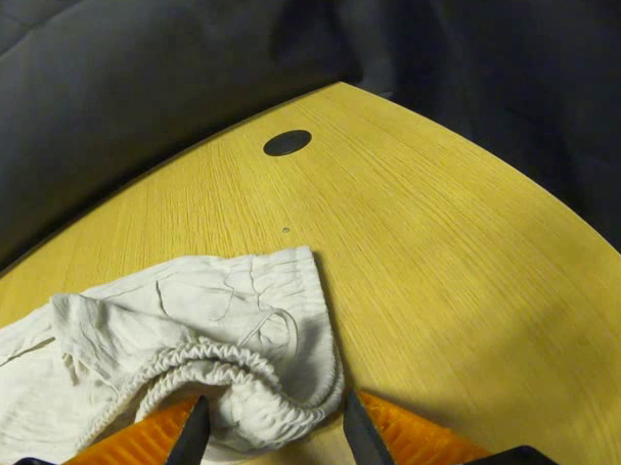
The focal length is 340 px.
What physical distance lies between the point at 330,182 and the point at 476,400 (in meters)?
0.213

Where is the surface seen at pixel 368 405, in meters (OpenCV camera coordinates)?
(0.027, 0.082, 0.120)

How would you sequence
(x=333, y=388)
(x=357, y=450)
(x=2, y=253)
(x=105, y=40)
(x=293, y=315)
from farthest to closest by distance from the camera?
(x=2, y=253)
(x=105, y=40)
(x=293, y=315)
(x=333, y=388)
(x=357, y=450)

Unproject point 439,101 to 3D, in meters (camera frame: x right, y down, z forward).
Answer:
(0.243, -0.276, 0.529)

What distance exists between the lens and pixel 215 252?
24.9 cm

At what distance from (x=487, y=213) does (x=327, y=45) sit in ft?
1.217

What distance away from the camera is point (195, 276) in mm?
223

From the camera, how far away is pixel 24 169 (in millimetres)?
310

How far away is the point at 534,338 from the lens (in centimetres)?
13.0

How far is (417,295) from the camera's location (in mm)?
171

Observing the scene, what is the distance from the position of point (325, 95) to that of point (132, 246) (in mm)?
336

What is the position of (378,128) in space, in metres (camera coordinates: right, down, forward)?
(0.072, -0.122, 0.319)

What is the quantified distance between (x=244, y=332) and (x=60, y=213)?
40.6 centimetres

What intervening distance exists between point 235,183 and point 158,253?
11.0 cm

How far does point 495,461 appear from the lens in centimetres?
5.8

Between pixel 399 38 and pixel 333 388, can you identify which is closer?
pixel 333 388

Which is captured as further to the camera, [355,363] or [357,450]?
[355,363]

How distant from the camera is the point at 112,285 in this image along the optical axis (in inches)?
9.52

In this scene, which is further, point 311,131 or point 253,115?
point 253,115

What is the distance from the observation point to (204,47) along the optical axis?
338mm

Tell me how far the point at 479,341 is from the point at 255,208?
20.8cm

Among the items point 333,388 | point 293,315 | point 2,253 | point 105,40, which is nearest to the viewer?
point 333,388

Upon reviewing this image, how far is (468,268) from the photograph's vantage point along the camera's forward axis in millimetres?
174
